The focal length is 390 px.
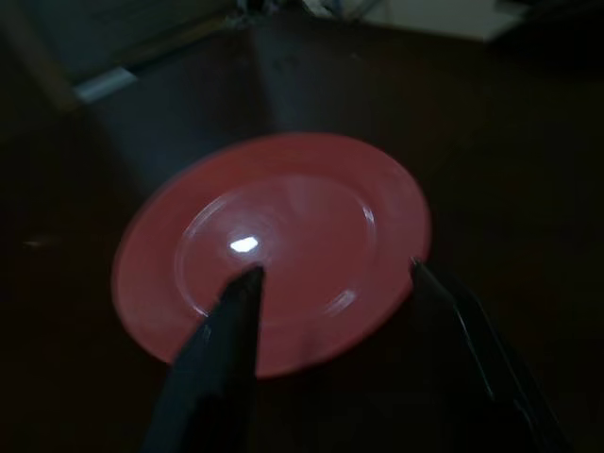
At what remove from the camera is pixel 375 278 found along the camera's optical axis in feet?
0.673

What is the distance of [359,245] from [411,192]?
52mm

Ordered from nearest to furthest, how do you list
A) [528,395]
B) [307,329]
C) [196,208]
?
[528,395], [307,329], [196,208]

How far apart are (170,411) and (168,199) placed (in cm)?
24.3

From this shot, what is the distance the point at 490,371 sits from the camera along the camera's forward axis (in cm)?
6.9

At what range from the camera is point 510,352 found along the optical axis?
71 mm

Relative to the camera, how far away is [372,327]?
7.04 inches

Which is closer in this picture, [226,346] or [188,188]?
[226,346]

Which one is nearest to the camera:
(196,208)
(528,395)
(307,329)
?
(528,395)

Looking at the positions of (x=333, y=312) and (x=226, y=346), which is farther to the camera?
(x=333, y=312)

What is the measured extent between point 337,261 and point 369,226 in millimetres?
33

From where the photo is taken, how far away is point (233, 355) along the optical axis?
0.073m

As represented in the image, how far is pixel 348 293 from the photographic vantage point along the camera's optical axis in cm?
20.1

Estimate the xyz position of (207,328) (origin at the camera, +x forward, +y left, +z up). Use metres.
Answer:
(0.079, 0.020, -0.021)

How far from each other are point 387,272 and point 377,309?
0.085 ft

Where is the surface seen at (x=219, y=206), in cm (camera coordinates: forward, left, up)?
(27.8, 6.1, 1.3)

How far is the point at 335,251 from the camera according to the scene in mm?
219

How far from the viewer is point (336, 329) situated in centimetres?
18.4

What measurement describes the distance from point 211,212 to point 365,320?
14.1 cm

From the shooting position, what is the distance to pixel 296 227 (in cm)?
24.0

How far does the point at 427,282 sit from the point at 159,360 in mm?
157

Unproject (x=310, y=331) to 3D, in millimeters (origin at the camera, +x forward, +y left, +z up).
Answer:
(188, -3, -52)
